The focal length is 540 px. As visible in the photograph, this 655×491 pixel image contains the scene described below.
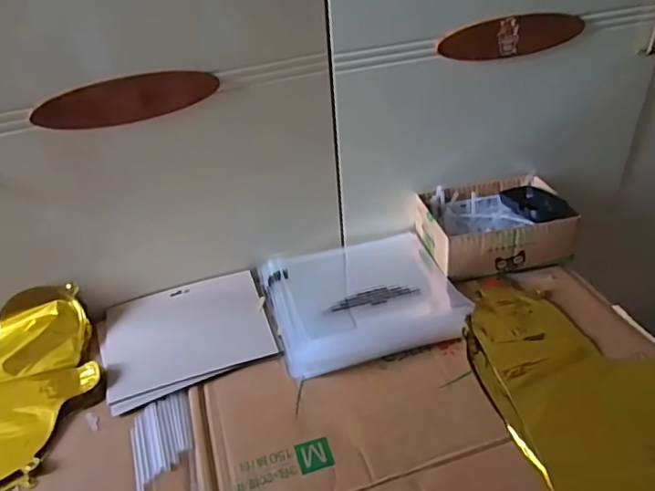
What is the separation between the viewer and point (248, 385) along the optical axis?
0.612 meters

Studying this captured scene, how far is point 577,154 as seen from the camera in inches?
32.63

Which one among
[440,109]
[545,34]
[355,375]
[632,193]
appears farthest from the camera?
[632,193]

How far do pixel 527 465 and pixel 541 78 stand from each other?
540 mm

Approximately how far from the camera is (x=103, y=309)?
0.718m

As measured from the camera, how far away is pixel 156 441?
0.561 metres

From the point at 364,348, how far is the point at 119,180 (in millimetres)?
360

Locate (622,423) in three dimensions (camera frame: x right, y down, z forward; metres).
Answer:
(0.296, 0.178, 0.547)

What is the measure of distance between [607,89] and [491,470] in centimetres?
55.8

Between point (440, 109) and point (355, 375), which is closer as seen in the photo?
point (355, 375)

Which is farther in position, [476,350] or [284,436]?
[476,350]

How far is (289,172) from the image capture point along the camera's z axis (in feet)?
2.379

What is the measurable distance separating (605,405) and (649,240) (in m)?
0.751

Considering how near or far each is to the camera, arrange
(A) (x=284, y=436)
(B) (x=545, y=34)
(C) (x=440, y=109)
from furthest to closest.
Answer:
(C) (x=440, y=109) → (B) (x=545, y=34) → (A) (x=284, y=436)

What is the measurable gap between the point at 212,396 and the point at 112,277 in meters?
0.227

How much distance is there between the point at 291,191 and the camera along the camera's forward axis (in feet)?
2.418

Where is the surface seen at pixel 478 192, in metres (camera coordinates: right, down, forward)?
(0.226, -0.080, 0.816)

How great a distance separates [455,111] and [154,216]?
1.564 feet

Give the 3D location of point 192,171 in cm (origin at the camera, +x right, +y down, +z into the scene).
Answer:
(-17.2, -9.4, 69.1)

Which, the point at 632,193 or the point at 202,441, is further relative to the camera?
the point at 632,193

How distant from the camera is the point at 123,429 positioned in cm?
57.8

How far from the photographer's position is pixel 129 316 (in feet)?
2.300

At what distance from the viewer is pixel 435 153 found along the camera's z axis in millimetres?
876
